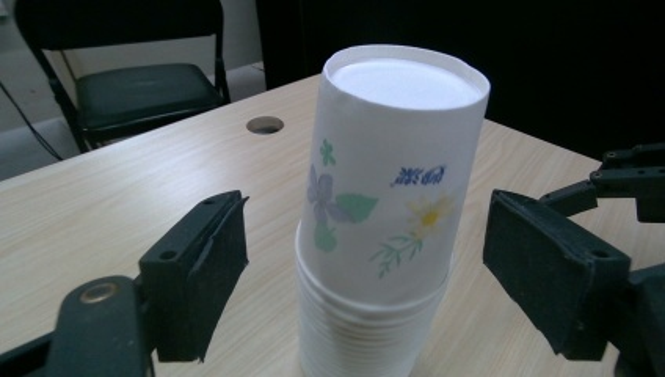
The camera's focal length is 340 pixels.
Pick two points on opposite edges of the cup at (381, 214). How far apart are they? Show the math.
Physical size ≈ 5.5 cm
Edge pixels: (304, 203), (456, 226)
Size in the image = √((456 - 304)² + (226 - 203)²) = 154 px
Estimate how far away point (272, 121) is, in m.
0.462
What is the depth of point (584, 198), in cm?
24.1
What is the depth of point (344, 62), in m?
0.115
